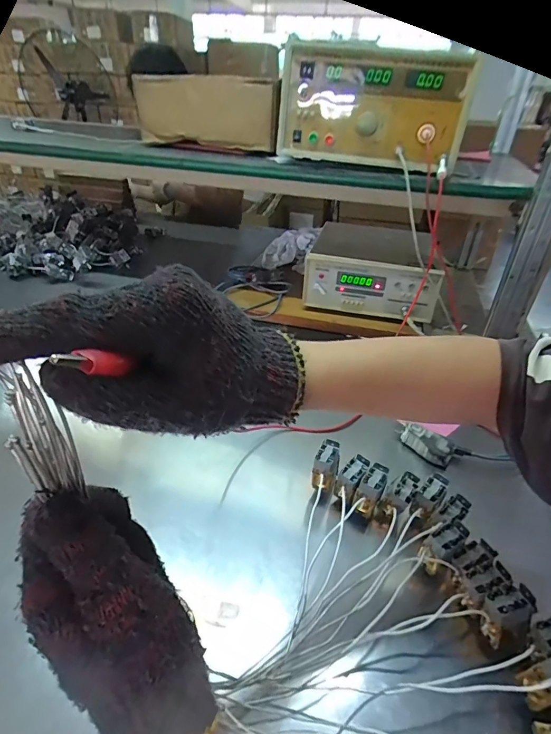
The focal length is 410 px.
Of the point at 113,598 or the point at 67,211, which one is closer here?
the point at 113,598

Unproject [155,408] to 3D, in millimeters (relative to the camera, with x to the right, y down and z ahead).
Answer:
(-54, 19, 186)

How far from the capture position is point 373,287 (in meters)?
0.846

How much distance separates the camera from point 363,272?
83.2 cm

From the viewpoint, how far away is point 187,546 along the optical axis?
0.989 m

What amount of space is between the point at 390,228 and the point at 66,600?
3.357 ft

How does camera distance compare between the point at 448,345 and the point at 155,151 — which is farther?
the point at 155,151

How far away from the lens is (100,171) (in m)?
1.473

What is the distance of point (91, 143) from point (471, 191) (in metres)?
0.852

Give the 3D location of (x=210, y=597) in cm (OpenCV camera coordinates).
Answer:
(-14.9, 53.3, 95.2)

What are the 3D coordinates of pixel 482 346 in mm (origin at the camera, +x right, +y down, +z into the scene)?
(165, -16, 329)

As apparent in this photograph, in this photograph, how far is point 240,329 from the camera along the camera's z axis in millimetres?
214

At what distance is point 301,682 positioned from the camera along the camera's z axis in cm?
34.4

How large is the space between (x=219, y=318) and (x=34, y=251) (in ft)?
3.316

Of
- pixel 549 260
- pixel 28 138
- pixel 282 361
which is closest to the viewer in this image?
pixel 282 361

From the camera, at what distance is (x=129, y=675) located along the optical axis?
0.181m

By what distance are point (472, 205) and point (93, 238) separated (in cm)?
87.3

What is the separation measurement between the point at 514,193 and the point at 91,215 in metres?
1.001

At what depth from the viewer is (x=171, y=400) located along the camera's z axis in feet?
0.620

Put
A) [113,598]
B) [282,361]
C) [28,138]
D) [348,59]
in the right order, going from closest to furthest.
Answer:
[113,598]
[282,361]
[348,59]
[28,138]

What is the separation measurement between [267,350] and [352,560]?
1.048 ft

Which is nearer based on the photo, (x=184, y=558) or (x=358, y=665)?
(x=358, y=665)

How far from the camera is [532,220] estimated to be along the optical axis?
65.5 centimetres
